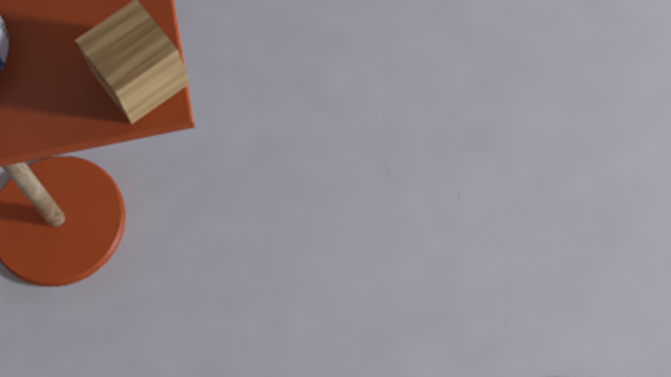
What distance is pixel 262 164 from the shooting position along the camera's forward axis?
0.900 meters

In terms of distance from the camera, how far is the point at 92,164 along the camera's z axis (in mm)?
899

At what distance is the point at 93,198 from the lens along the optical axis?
890 mm

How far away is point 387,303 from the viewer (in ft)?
2.809

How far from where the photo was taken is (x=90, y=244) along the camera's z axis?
87.7 centimetres

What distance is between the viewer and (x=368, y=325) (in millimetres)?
851

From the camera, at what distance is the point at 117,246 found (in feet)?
2.890

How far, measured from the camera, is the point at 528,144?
89.3cm

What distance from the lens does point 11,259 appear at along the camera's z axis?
876 mm
